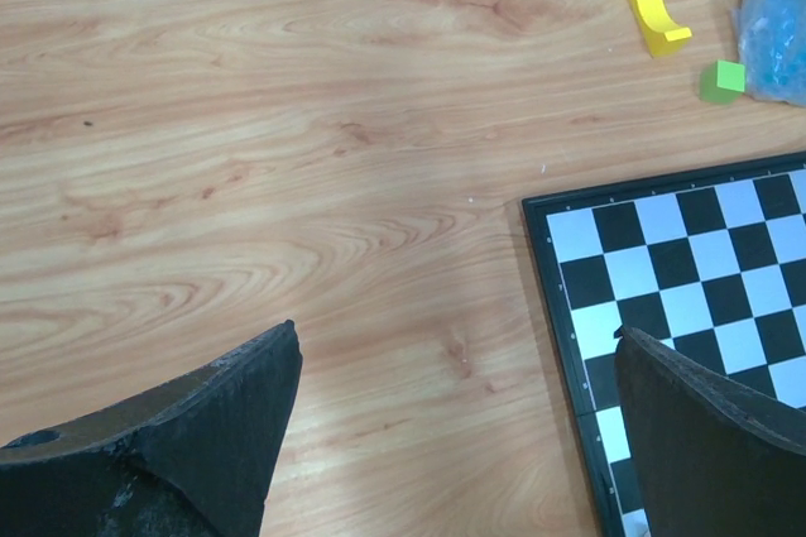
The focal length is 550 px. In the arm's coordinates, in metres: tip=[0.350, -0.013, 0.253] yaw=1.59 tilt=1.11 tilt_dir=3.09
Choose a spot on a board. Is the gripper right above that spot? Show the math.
Board: at (740, 257)
Where the gripper would land: (410, 369)
Gap right in the image ≈ 0.252 m
Gap up in the image ≈ 0.088 m
Image right, in the arm's axes = (cos(yaw), sin(yaw)) = (cos(1.59), sin(1.59)) = (-0.019, 1.000)
Image up, in the arm's axes = (-sin(yaw), cos(yaw)) = (-1.000, -0.019)
Move = gap right * image right + gap up * image up = 0.252 * (-0.019, 1.000) + 0.088 * (-1.000, -0.019) = (-0.093, 0.250) m
Goal = tip + move = (0.350, -0.013) + (-0.093, 0.250) = (0.257, 0.237) m
Distance to move = sqrt((-0.093)^2 + 0.250^2) = 0.267 m
Lined up (within 0.02 m)? 0.267 >= 0.02, so no
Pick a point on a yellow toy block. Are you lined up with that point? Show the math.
Yellow toy block: at (666, 33)
Where the gripper would land: (410, 369)
Gap right in the image ≈ 0.198 m
Gap up in the image ≈ 0.270 m
Image right, in the arm's axes = (cos(yaw), sin(yaw)) = (cos(1.59), sin(1.59)) = (-0.019, 1.000)
Image up, in the arm's axes = (-sin(yaw), cos(yaw)) = (-1.000, -0.019)
Move = gap right * image right + gap up * image up = 0.198 * (-0.019, 1.000) + 0.270 * (-1.000, -0.019) = (-0.274, 0.193) m
Goal = tip + move = (0.350, -0.013) + (-0.274, 0.193) = (0.076, 0.180) m
Distance to move = sqrt((-0.274)^2 + 0.193^2) = 0.335 m
Lined up (within 0.02 m)? 0.335 >= 0.02, so no
